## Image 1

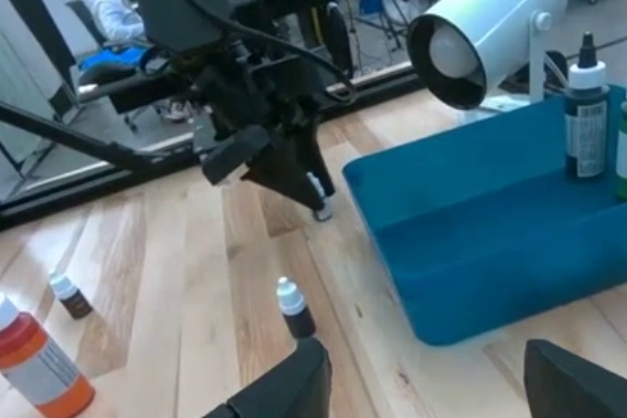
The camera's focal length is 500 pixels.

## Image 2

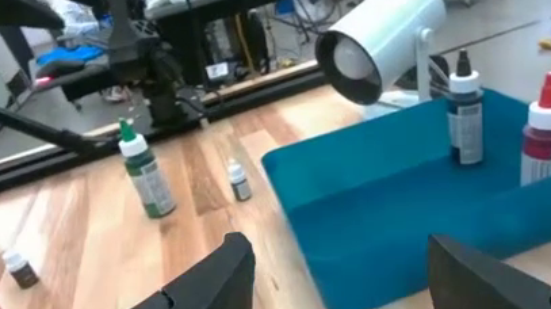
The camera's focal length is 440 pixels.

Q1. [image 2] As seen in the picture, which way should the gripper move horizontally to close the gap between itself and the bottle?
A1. right

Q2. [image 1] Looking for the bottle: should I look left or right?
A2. left

